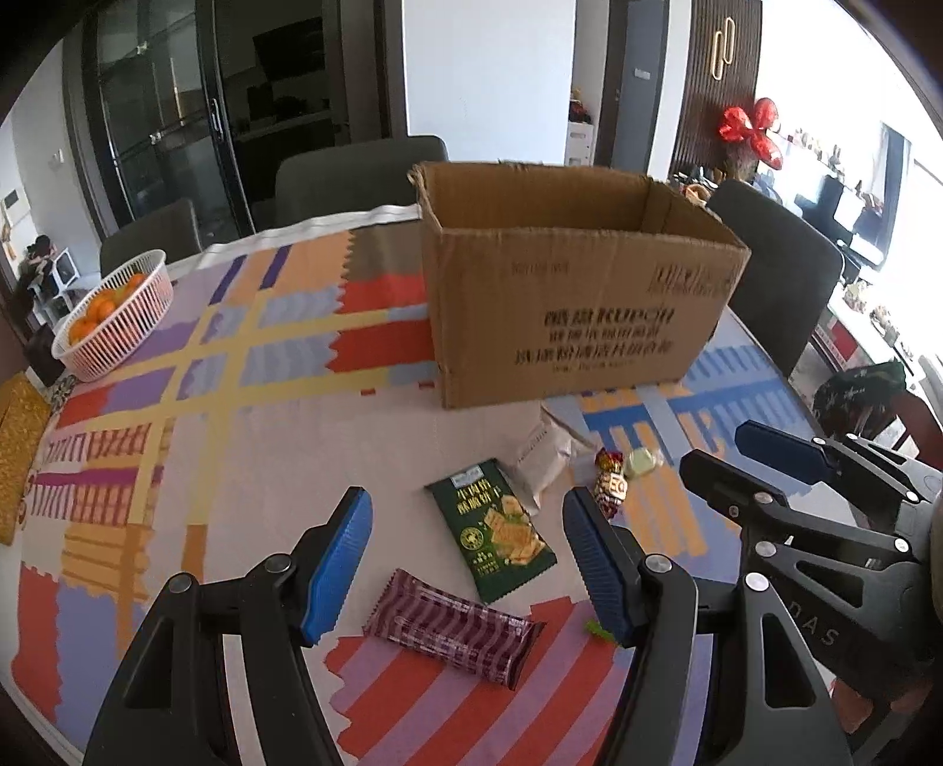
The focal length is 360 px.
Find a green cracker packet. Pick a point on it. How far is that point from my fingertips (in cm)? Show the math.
Where the fingertips would meet: pixel (466, 495), depth ~ 13.1 cm
Green cracker packet: pixel (502, 549), depth ~ 20.8 cm
Ahead = object depth - fingertip depth = 20.8 - 13.1 = 7.7 cm
Right of the fingertips ~ 2.2 cm
Down from the fingertips ~ 5.6 cm
Total distance = sqrt(ahead**2 + right**2 + down**2) = sqrt(7.7**2 + 2.2**2 + 5.6**2) = 9.8 cm
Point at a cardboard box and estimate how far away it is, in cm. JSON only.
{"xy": [567, 280], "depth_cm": 20.0}
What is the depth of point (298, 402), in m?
0.294
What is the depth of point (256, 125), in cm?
217.7
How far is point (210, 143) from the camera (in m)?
0.918
